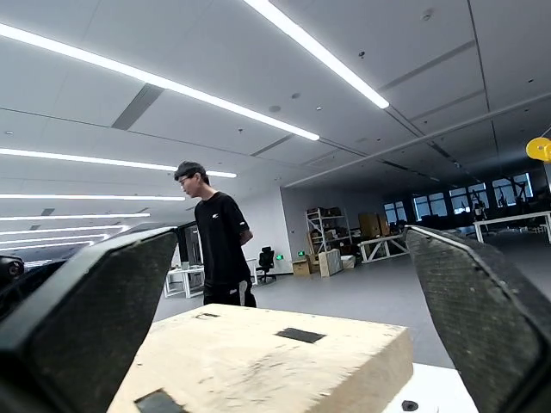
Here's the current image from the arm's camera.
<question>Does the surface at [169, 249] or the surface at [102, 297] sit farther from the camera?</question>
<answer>the surface at [169, 249]</answer>
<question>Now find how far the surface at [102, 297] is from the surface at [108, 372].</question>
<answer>0.018 metres</answer>
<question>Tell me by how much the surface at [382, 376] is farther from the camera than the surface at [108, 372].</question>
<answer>0.142 metres</answer>
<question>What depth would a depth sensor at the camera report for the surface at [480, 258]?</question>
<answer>0.062 metres</answer>
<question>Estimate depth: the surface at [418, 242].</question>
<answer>0.088 metres</answer>
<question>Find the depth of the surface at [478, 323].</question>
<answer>0.063 metres</answer>
